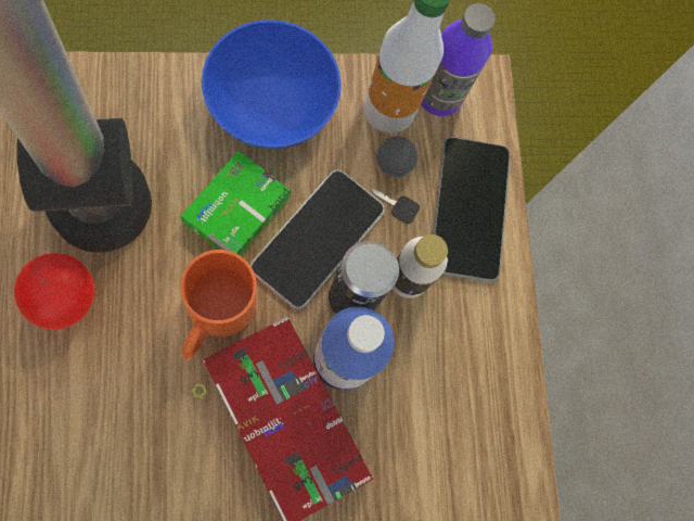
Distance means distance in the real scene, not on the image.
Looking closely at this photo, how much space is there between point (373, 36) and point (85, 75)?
1.21 meters

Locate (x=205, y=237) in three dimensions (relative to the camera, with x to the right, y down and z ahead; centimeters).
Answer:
(-14.8, -2.4, 81.7)

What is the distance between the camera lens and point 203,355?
805 millimetres

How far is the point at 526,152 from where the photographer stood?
1933 millimetres

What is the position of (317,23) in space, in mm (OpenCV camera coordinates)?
(-75, -592, 1956)

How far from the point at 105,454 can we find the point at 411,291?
0.35 m

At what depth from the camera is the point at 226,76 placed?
86.8 cm

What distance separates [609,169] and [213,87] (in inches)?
24.99

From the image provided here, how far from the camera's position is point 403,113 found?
0.84 meters

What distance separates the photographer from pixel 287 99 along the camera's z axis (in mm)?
883

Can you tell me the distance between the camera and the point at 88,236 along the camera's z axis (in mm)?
786

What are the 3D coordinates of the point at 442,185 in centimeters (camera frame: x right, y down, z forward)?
(10.7, -8.4, 87.4)

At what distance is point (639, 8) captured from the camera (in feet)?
6.81

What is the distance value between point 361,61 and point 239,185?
8.54 inches

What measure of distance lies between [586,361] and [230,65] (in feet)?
2.49

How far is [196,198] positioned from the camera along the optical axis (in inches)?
32.23

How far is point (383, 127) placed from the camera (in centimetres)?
88.1

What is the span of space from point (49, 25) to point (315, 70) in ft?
1.36
